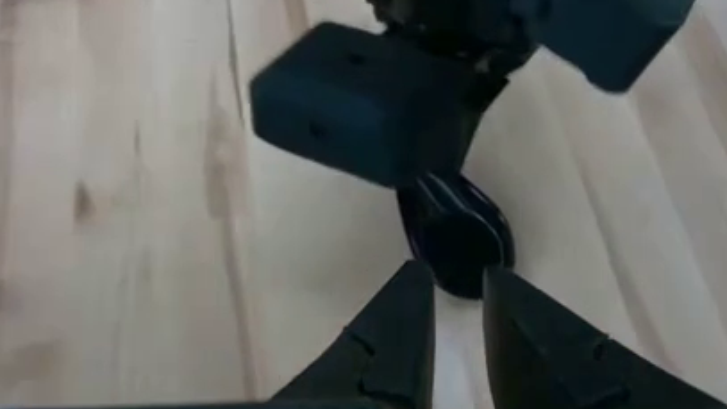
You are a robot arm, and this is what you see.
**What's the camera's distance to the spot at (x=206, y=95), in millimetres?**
Approximately 326 millimetres

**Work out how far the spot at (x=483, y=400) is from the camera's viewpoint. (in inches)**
Approximately 10.5 inches

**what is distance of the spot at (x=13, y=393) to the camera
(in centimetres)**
Approximately 27.0 centimetres

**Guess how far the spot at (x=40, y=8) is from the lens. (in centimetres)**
Approximately 34.8 centimetres

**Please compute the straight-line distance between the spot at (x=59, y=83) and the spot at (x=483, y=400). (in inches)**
Approximately 11.0 inches

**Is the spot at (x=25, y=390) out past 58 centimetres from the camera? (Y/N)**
N

